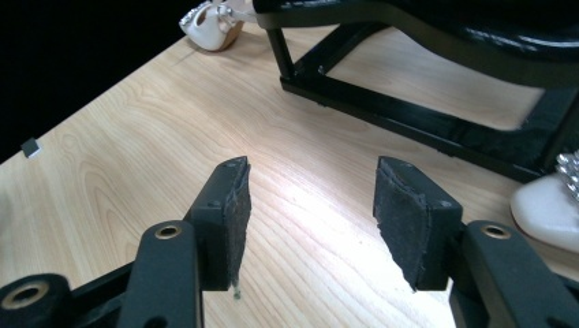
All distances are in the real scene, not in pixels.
(1) What's the as-the-crow-flies distance from the spot at (575, 241) to the spot at (250, 246)?
Solution: 8in
(2) From where this photo was taken, how far away is the spot at (34, 220)?
Solution: 13in
(3) Not the pixel distance, the real one: how far is the spot at (34, 220) from the spot at (500, 70)?
Solution: 18in
(4) Work out how far the spot at (250, 246) is from the camera's viewpoint.
Solution: 9in
(5) In this picture, how far from the camera is the spot at (500, 70)?
Solution: 6in
